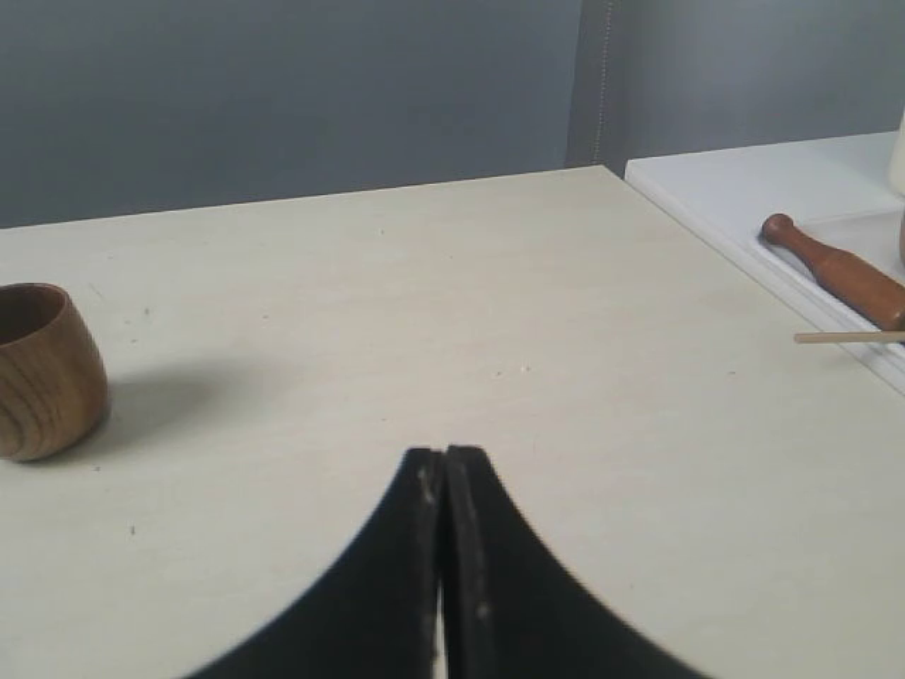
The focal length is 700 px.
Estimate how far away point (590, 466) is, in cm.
36.6
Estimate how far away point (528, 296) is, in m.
0.508
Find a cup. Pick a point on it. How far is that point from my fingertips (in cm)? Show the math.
Where the fingertips would meet: pixel (447, 496), depth: about 12.0 cm
Cup: pixel (54, 392), depth: about 35.0 cm
Ahead = object depth - fingertip depth = 35.0 - 12.0 = 23.0 cm
Right of the fingertips: about -19.6 cm
Down from the fingertips: about 0.8 cm
Straight-line distance = sqrt(ahead^2 + right^2 + down^2) = sqrt(23.0^2 + (-19.6)^2 + 0.8^2) = 30.2 cm
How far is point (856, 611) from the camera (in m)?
0.295
